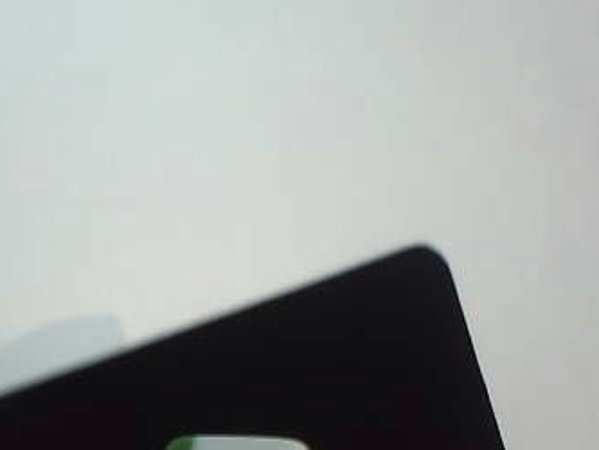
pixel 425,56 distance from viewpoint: 33 cm.
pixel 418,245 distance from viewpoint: 30 cm.
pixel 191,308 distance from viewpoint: 23 cm.
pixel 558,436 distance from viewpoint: 34 cm.
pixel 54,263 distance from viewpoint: 21 cm.
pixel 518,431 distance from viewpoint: 32 cm.
